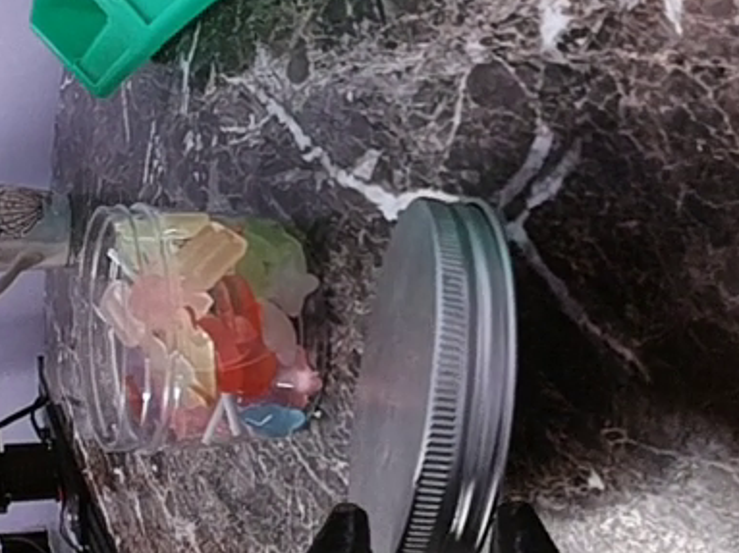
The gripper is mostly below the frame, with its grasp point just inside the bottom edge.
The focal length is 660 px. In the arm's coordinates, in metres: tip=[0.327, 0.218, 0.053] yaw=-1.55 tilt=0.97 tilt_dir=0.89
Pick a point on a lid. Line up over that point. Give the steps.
Lid: at (437, 388)
Spot straight below the gripper: (429, 531)
Gap right in the picture ≈ 0.004 m
Gap up in the picture ≈ 0.024 m
Picture right, in the arm's axes = (cos(yaw), sin(yaw)) = (cos(-1.55), sin(-1.55)) = (0.021, -1.000)
Picture up, in the arm's axes = (-sin(yaw), cos(yaw)) = (1.000, 0.021)
Move = gap right × picture right + gap up × picture up = 0.004 × (0.021, -1.000) + 0.024 × (1.000, 0.021) = (0.024, -0.003) m
Goal = tip + move = (0.327, 0.218) + (0.024, -0.003) = (0.351, 0.215) m
Length of the move = √(0.024² + (-0.003)²) = 0.024 m
Lined up to begin with (within 0.02 m)? 0.024 ≥ 0.02, so no
